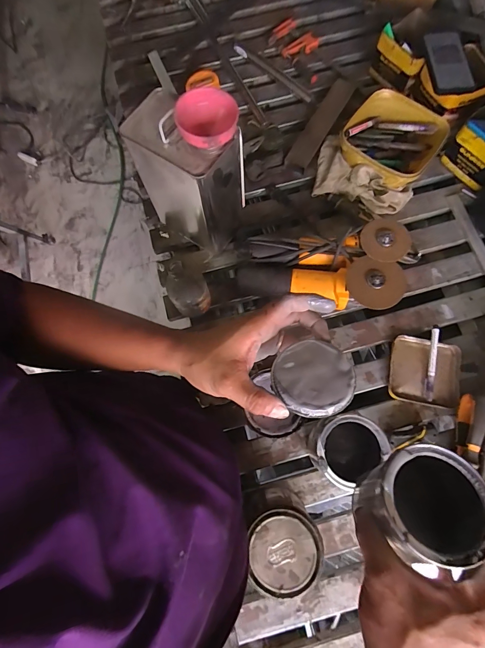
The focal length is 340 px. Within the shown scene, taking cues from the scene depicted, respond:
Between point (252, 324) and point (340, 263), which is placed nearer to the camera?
point (252, 324)

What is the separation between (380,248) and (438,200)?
23.5 cm

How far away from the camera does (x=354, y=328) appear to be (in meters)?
0.640

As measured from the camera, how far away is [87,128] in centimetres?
183.9

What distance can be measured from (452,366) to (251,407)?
458 mm

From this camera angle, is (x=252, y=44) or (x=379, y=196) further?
(x=252, y=44)

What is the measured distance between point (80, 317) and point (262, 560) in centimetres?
37.0

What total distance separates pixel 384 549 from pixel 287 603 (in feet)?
1.043

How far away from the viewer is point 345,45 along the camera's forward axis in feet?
2.753

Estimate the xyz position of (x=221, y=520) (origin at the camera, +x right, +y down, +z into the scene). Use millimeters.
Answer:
(-22, 203, 352)

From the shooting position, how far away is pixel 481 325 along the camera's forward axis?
62.8cm

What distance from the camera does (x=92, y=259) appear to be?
1.674 m

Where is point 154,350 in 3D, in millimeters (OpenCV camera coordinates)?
(-96, 29, 369)

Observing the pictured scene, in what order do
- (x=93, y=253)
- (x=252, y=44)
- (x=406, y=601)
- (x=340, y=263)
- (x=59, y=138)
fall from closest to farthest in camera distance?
(x=406, y=601), (x=340, y=263), (x=252, y=44), (x=93, y=253), (x=59, y=138)

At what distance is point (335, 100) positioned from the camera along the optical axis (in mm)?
730

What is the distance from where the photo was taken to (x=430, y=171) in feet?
2.384

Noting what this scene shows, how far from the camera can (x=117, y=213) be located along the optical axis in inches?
68.58

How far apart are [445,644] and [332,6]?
1181 mm

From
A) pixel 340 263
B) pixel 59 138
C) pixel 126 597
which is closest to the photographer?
pixel 126 597

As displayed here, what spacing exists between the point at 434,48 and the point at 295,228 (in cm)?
43.3

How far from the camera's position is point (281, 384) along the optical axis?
1.135 feet

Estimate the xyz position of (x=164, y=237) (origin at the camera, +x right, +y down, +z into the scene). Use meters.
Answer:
(-0.160, -0.178, 0.699)
